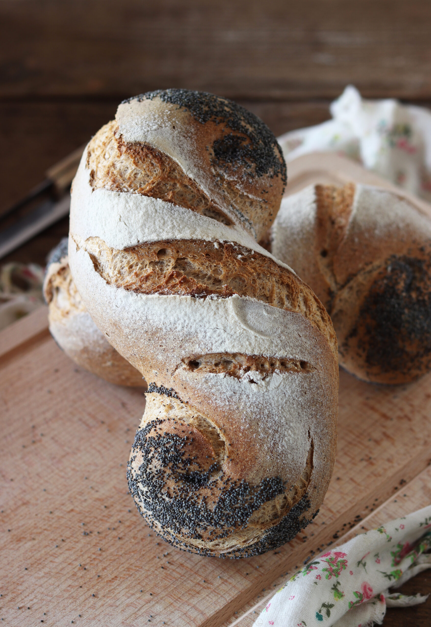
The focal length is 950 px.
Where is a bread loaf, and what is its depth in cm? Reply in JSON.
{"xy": [207, 321], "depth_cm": 43.8}
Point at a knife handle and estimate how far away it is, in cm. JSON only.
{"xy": [65, 170], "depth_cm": 65.3}
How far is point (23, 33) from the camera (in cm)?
80.1
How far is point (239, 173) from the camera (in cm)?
47.0
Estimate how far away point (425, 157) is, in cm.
65.4
